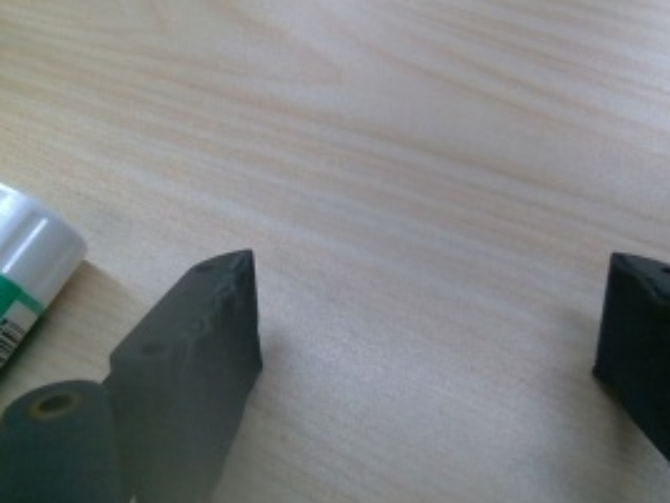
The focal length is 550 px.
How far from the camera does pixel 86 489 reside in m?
0.05

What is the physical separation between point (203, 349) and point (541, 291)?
0.07 metres

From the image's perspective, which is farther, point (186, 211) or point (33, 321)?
point (186, 211)

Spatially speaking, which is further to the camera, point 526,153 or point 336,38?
point 336,38

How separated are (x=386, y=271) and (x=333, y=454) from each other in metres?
0.04

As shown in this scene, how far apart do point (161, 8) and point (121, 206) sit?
0.07 metres

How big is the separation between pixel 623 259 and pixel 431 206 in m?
0.05

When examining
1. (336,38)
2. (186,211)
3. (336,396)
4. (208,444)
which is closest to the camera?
(208,444)

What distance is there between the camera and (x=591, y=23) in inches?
6.04

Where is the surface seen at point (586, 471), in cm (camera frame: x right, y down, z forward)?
(4.5, 4.0, 9.3)

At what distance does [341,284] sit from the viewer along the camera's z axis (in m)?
0.12

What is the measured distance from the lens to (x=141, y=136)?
0.14 meters

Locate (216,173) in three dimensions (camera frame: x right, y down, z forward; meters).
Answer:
(-0.028, -0.019, 0.134)

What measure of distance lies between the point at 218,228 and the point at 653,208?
0.329 feet

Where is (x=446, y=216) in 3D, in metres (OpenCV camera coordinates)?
(0.026, -0.008, 0.123)

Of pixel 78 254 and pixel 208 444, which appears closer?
pixel 208 444

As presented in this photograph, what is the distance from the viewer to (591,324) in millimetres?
107

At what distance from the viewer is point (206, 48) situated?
15.7cm

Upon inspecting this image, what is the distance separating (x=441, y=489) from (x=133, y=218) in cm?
8.8

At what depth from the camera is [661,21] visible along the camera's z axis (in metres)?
0.15

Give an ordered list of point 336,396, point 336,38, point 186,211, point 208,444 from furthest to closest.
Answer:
point 336,38 → point 186,211 → point 336,396 → point 208,444

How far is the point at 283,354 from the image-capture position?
10.9 cm

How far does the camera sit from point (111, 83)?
6.01 inches
